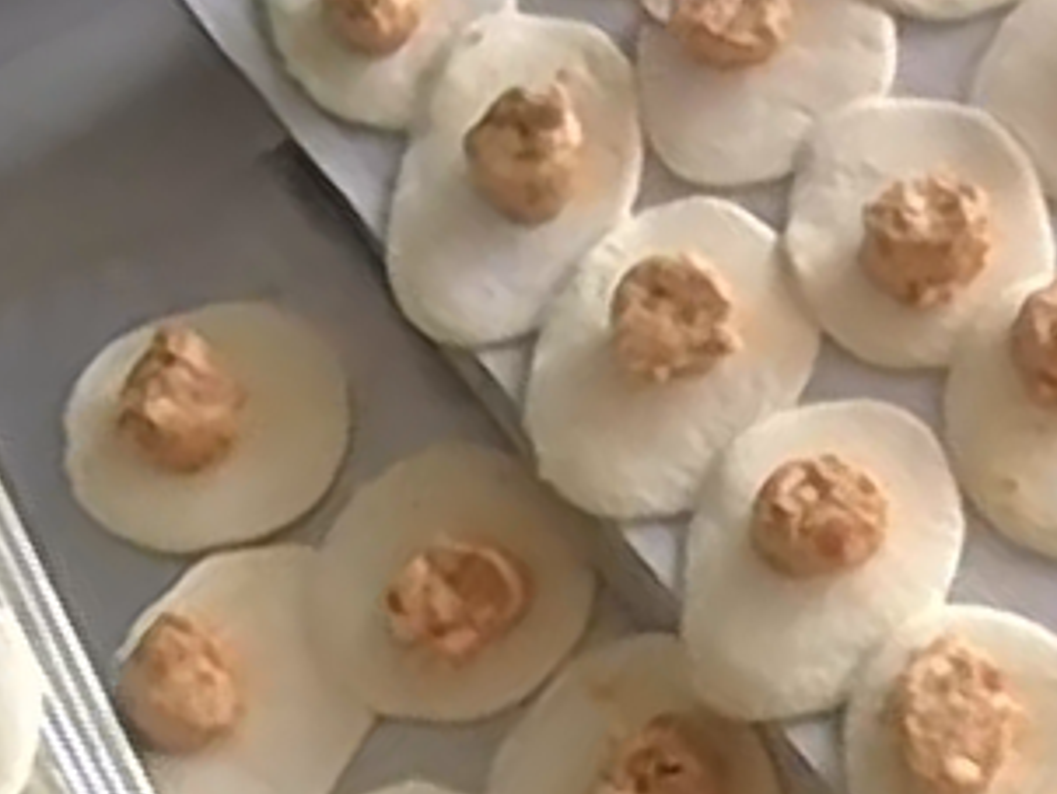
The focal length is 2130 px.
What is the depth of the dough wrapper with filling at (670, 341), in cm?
68.6
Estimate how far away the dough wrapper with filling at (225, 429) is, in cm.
72.3
